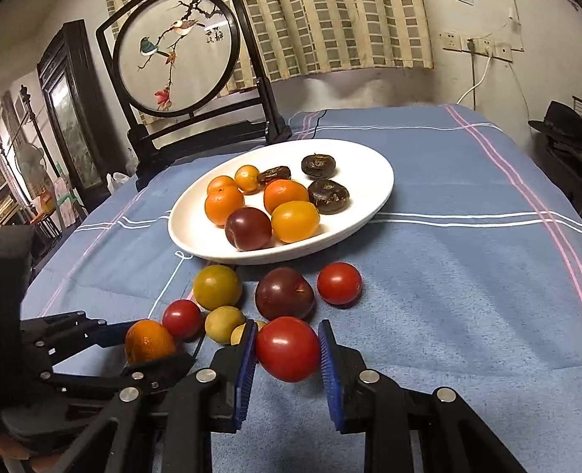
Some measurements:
- distance camera pixel (442,166)
A) 30 centimetres
B) 50 centimetres
C) 85 centimetres
- A)
- What depth does the camera see pixel (264,354) at?
A) 2 centimetres
B) 5 centimetres
C) 1 centimetre
D) 10 centimetres
- D)
- I'd like the distance from the camera to pixel (110,211).
A) 13 centimetres
B) 31 centimetres
C) 47 centimetres
D) 20 centimetres
- C)
- Pixel (482,285) and pixel (388,103): which of them is farther from the lens?
A) pixel (388,103)
B) pixel (482,285)
- A)
- How long would a straight line from pixel (416,155) to pixel (442,166) be?
A) 2 centimetres
B) 5 centimetres
- B)
